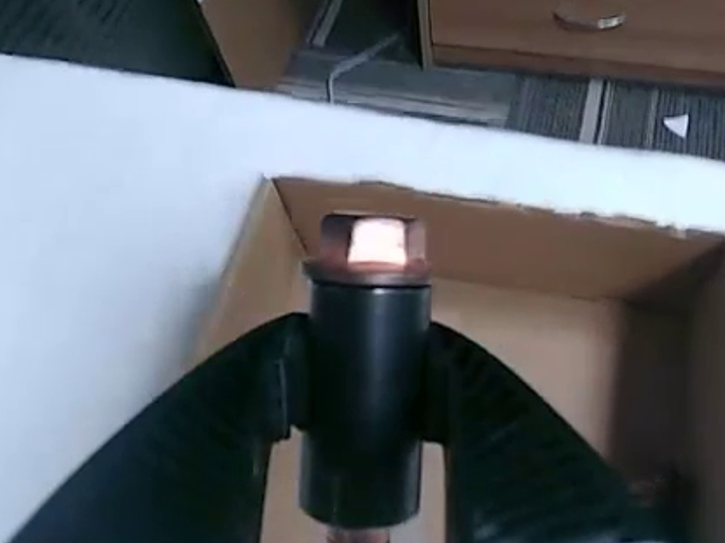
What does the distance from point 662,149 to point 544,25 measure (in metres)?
0.267

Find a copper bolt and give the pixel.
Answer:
[371, 245]

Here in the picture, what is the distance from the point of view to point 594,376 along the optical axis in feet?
0.861

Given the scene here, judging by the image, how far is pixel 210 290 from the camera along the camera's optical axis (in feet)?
1.006

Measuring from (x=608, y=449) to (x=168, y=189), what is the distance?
204mm

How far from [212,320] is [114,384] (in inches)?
2.82

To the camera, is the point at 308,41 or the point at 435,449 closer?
the point at 435,449

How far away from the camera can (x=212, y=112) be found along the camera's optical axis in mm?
357

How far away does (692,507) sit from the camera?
0.718ft

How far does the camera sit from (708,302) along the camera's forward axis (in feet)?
0.798

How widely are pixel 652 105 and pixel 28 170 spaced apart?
1.101m

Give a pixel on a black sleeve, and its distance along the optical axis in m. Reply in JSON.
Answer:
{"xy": [364, 369], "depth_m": 0.127}

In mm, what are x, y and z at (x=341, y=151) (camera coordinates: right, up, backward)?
(-9, 52, -334)

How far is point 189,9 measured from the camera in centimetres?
116.4

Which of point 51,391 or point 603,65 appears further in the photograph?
point 603,65

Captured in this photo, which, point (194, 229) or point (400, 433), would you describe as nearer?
point (400, 433)

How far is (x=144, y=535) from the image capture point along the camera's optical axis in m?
0.086

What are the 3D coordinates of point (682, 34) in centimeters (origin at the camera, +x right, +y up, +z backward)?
(47.9, 35.6, -115.0)

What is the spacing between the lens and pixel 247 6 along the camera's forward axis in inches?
48.49

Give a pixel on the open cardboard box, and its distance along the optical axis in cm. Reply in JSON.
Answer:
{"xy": [673, 334], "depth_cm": 26.5}
